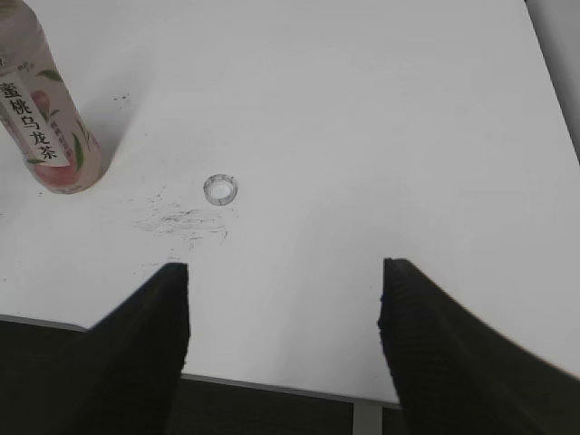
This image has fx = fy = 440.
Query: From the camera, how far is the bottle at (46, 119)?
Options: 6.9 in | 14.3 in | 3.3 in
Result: 14.3 in
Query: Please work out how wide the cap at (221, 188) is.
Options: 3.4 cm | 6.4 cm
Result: 3.4 cm
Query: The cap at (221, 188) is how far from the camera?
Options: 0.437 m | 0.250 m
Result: 0.437 m
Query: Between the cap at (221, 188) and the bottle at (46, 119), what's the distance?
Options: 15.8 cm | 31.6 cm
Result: 15.8 cm
